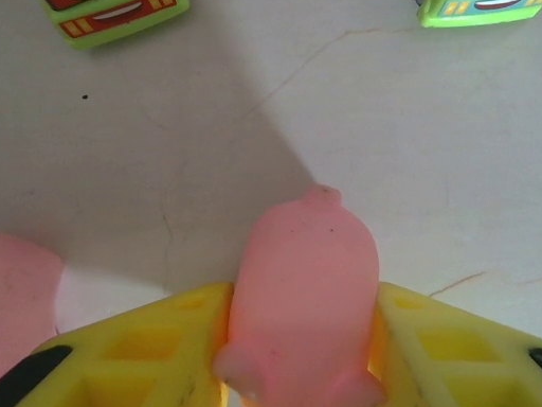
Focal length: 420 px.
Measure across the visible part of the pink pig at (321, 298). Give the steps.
True size: about 2.8 cm
Endpoints: (232, 302), (375, 296)
Size in pixels = sqrt((375 - 232)^2 + (302 - 296)^2) = 143 px
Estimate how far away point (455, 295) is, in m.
0.097
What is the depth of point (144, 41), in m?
0.103
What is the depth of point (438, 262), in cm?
9.8
